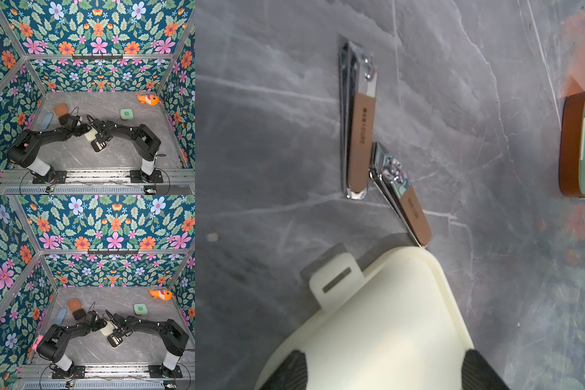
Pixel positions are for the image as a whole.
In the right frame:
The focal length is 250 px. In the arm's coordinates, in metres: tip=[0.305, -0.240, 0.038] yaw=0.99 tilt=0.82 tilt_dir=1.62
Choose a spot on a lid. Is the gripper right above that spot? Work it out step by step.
Lid: at (379, 304)
Spot straight below the gripper: (354, 338)
Error right in the image ≈ 0.014 m
Error up in the image ≈ 0.011 m
Image right, in the arm's axes = (cos(yaw), sin(yaw)) = (cos(0.99), sin(0.99)) = (0.549, 0.836)
Image up, in the arm's axes = (-sin(yaw), cos(yaw)) = (-0.836, 0.549)
Move = error right × image right + error up × image up = 0.014 × (0.549, 0.836) + 0.011 × (-0.836, 0.549) = (-0.002, 0.018) m
New position = tip + move = (0.305, -0.240) + (-0.002, 0.018) = (0.303, -0.222) m
Distance to move = √((-0.002)² + 0.018²) = 0.018 m
Lined up (within 0.02 m)? 0.018 < 0.02, so yes
